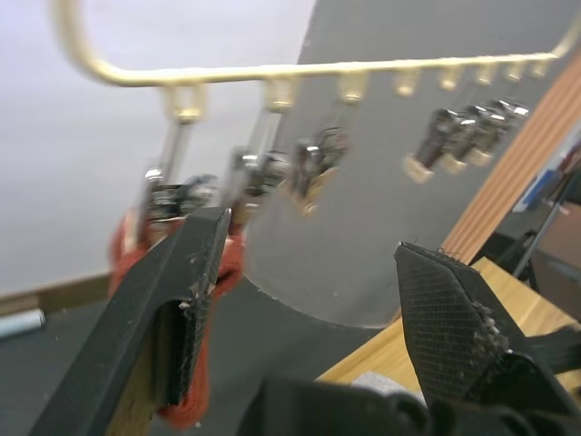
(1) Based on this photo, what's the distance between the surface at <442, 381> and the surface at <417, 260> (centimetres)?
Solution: approx. 3.1 centimetres
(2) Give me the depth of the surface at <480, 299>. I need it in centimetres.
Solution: approx. 7.1 centimetres
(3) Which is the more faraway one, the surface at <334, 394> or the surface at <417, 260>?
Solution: the surface at <417, 260>
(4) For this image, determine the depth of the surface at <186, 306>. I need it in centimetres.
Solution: approx. 6.3 centimetres
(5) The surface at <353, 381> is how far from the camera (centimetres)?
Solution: approx. 31.0 centimetres
